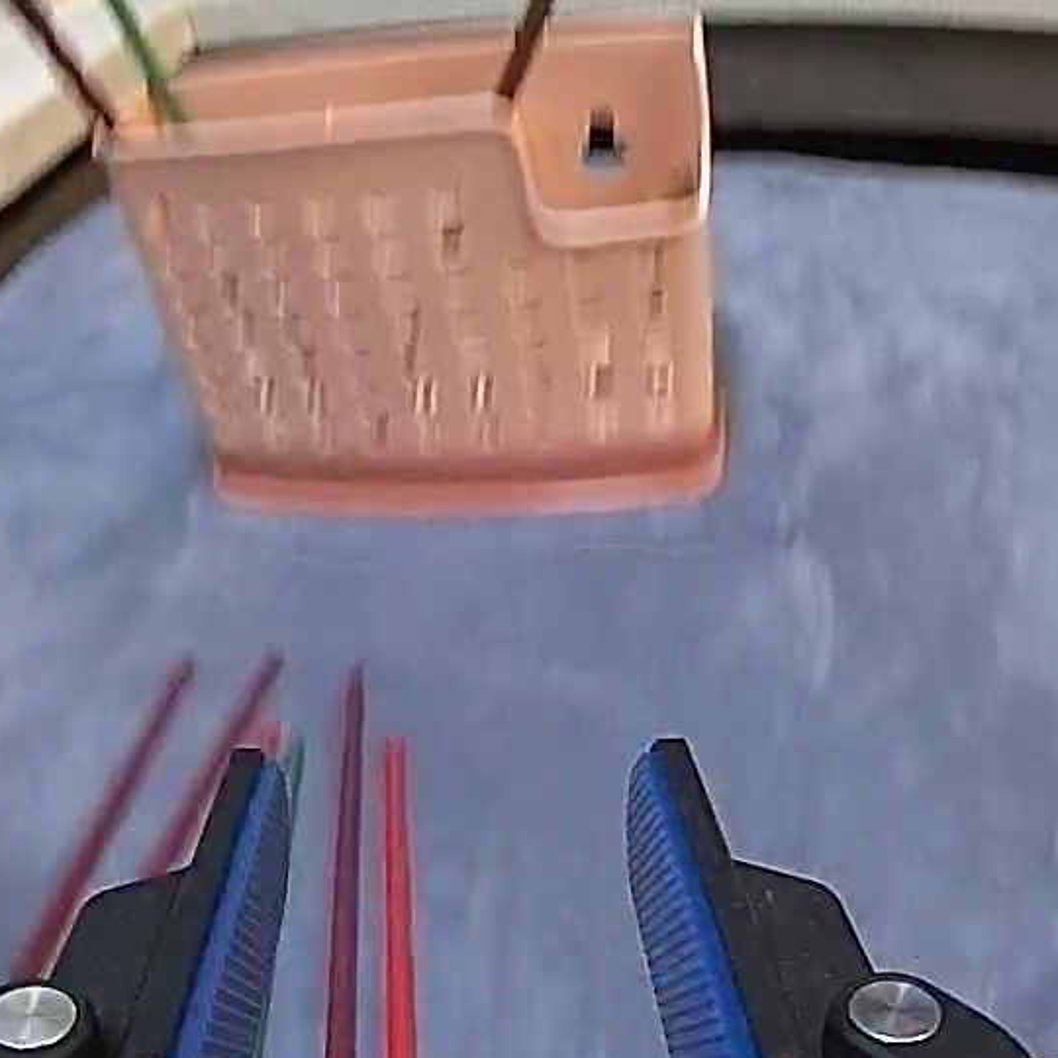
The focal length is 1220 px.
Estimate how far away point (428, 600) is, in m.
0.388
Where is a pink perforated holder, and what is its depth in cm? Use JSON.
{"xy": [432, 296], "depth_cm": 36.8}
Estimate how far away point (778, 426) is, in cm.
42.6
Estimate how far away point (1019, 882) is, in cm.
27.2
